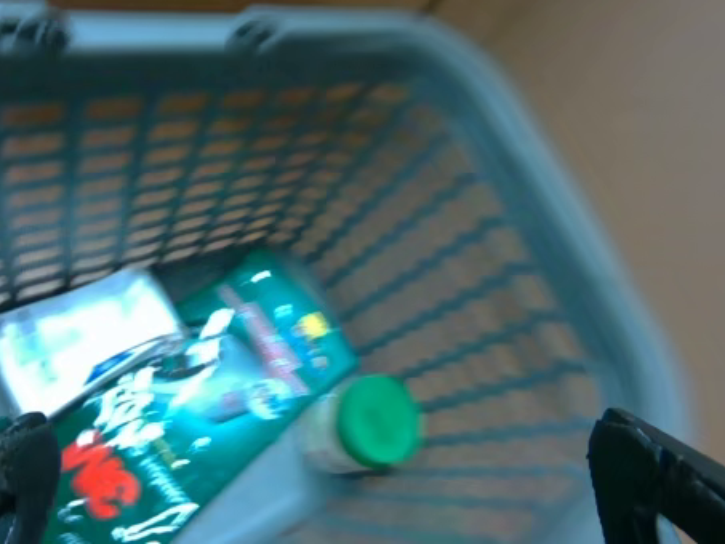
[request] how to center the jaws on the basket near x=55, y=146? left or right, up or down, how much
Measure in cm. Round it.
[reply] In its own frame, the gripper should go toward the basket near x=55, y=146 by 14 centimeters to the left and 1 centimeter up.
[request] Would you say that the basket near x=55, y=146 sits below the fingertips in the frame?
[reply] No.
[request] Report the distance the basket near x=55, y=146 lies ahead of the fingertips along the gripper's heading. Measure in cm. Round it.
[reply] Moving straight along its axis, the tool tip reaches the level of the basket near x=55, y=146 after 19 centimeters.
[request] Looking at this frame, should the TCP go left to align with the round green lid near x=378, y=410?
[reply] no
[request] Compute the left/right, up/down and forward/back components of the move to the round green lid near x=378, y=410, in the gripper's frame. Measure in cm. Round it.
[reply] In the gripper's frame, the offset from the fingertips to the round green lid near x=378, y=410 is 4 centimeters to the right, 20 centimeters down and 23 centimeters forward.
